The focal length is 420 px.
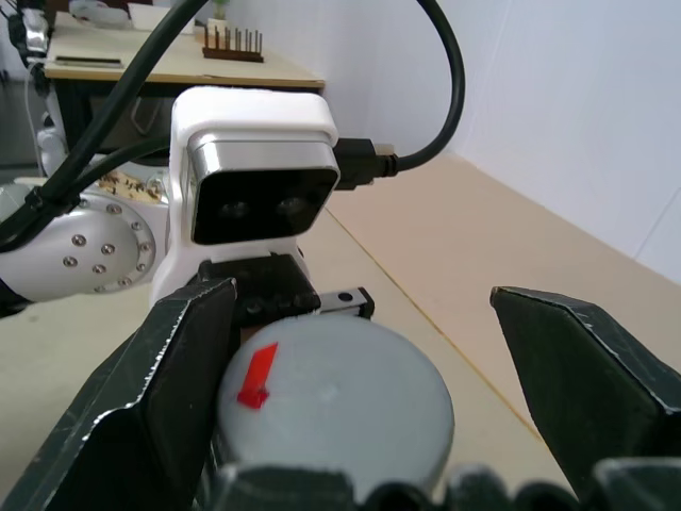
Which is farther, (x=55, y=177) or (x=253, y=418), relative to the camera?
(x=55, y=177)

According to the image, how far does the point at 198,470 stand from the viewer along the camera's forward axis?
72mm

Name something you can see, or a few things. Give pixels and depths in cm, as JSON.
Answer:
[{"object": "grey ribbed lid", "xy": [337, 402], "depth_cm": 8.4}]

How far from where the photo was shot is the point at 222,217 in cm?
12.5

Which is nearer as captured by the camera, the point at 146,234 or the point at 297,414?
the point at 297,414

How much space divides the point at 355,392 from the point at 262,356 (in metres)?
0.022

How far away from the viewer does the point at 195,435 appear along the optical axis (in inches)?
2.82

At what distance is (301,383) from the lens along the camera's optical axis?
8.7 cm

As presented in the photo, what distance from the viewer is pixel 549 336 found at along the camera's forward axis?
7.9 centimetres

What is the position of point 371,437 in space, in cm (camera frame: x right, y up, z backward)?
(0.7, -3.4, -8.0)

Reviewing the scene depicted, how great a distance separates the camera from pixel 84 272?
0.195 m

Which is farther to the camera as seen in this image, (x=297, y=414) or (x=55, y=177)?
(x=55, y=177)

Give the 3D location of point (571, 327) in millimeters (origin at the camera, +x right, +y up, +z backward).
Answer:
(41, -12, -72)

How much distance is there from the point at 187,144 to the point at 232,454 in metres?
0.077

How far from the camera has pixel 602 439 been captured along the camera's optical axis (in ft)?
0.218

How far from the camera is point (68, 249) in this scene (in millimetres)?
187

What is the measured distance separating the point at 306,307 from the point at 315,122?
0.060 m

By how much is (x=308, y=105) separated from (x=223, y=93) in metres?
0.024
